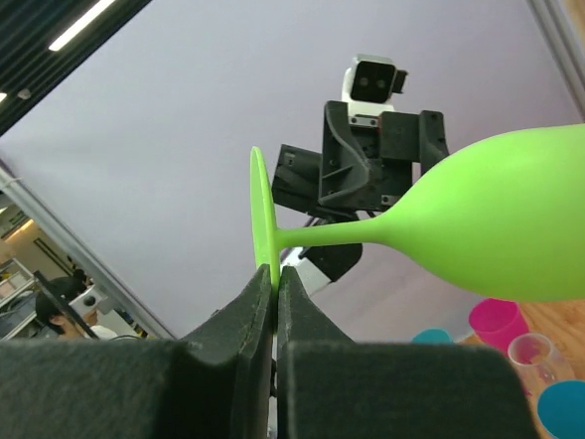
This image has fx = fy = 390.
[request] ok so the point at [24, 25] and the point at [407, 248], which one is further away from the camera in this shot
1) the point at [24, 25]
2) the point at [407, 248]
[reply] 1
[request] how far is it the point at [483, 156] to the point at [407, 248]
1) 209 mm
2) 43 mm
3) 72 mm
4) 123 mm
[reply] 2
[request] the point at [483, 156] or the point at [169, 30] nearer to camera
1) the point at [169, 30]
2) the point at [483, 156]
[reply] 2
